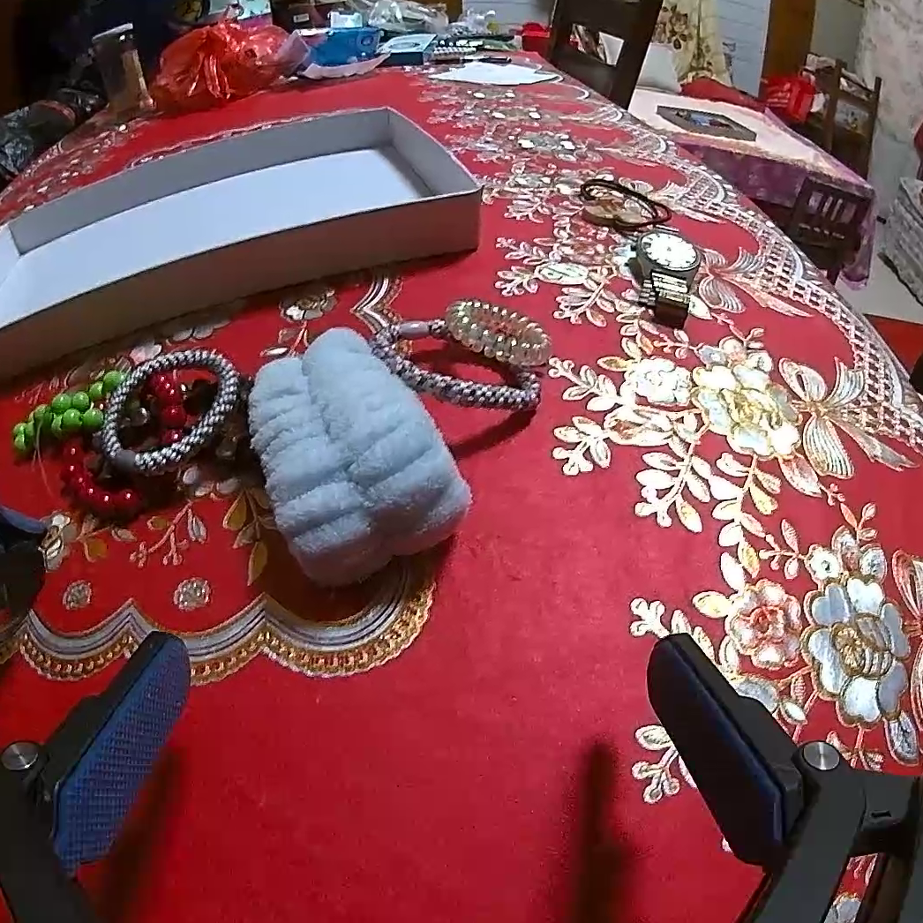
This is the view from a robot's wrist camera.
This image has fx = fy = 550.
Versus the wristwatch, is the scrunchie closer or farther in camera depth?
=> closer
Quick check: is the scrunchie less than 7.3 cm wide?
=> Yes
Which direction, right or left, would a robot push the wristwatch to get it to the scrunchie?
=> left
